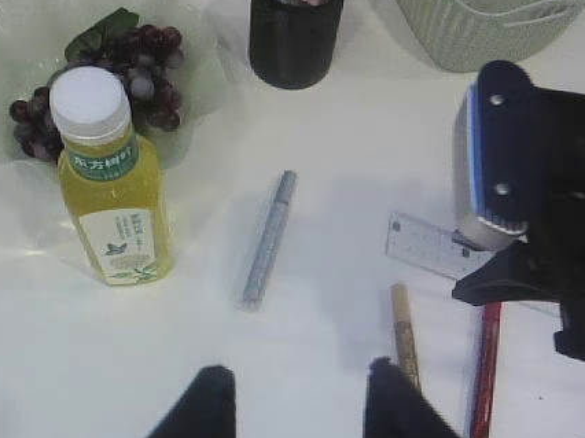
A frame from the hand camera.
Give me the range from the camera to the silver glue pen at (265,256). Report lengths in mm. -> 539 mm.
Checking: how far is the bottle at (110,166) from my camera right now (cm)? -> 39.2 cm.
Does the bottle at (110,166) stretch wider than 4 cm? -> Yep.
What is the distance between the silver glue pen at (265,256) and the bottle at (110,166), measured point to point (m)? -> 0.179 m.
